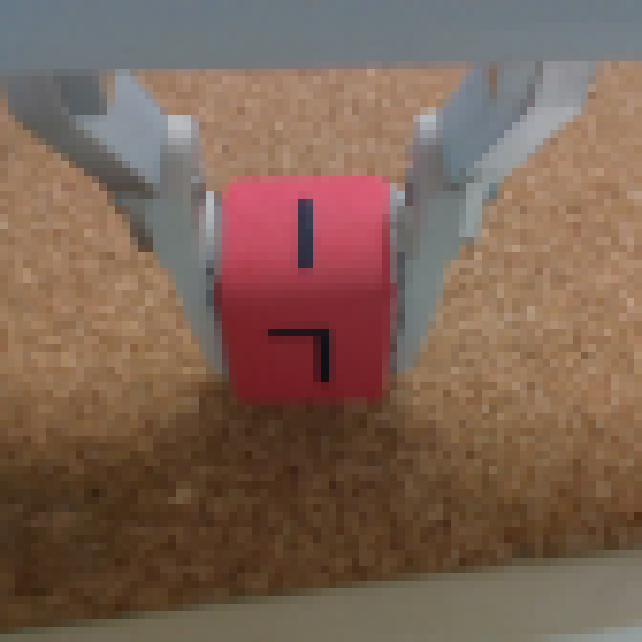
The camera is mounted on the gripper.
The depth of the surface at (x=340, y=577) is 0.162 m.
Measured from the camera, the surface at (x=378, y=577) is 0.162 m away.
The surface at (x=126, y=607) lies at roughly 0.156 m from the camera.
A straight line from the surface at (x=340, y=577) to the surface at (x=126, y=607) would be 0.042 m long.
